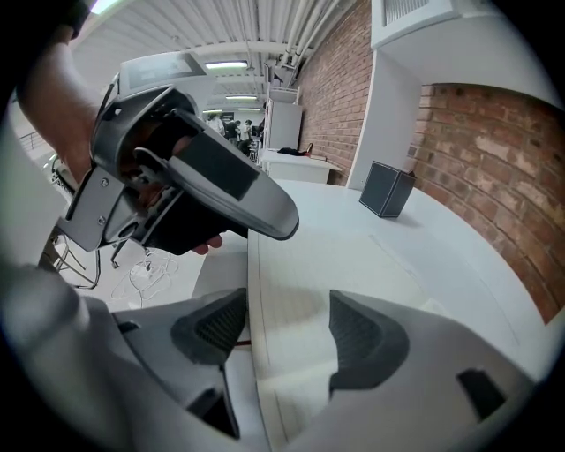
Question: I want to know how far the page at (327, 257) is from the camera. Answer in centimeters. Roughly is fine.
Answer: 17 cm

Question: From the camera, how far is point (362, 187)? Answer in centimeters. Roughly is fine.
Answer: 45 cm

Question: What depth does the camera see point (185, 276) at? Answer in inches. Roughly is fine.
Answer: 33 in

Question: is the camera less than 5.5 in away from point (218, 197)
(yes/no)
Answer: yes

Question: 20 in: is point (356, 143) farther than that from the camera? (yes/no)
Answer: yes

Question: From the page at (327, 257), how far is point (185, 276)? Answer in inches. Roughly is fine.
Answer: 43 in

